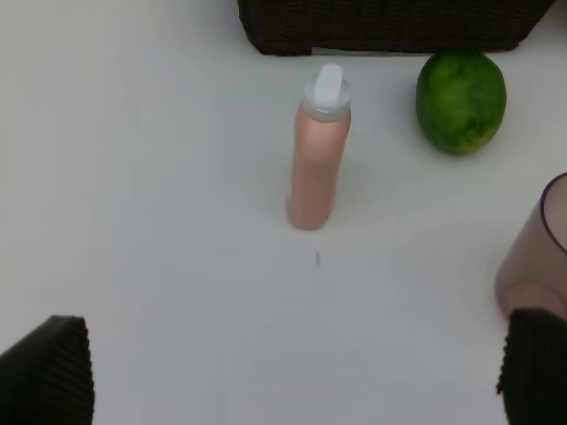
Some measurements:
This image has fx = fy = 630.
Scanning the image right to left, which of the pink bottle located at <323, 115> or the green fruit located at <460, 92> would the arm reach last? The pink bottle
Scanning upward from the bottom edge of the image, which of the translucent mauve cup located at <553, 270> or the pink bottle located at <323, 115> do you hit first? The translucent mauve cup
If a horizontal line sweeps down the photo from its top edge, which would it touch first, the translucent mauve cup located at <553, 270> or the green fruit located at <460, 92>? The green fruit
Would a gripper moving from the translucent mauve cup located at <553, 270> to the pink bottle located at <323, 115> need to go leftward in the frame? Yes
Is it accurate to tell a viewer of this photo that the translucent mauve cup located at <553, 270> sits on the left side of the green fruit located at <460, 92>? No
